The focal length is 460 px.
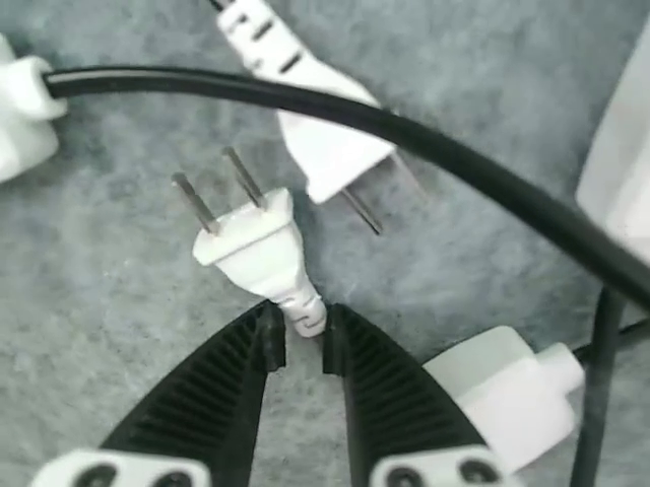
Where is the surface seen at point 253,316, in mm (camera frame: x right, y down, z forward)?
(-20, 18, 113)

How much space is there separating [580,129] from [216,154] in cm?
7.9

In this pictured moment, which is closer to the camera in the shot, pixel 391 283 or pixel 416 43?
pixel 416 43

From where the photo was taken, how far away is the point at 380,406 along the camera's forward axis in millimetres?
90

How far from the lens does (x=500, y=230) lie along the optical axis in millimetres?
108

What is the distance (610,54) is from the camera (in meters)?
0.089

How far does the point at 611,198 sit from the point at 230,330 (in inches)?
3.34

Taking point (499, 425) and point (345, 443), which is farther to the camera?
point (345, 443)

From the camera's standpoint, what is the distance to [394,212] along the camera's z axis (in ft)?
0.354

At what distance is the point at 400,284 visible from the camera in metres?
0.117

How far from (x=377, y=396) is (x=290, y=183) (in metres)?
0.050

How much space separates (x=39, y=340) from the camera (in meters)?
0.134

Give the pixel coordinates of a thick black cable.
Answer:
[426,142]

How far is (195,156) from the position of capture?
0.342 feet

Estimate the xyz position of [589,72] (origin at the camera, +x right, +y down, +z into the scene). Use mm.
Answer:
(50, -34, 91)

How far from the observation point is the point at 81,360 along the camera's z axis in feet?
0.447

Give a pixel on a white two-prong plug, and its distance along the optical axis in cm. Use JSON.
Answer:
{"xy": [253, 237], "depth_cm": 9.3}

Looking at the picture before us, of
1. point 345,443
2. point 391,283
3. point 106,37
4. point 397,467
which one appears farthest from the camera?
point 345,443

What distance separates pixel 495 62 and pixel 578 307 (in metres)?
0.066
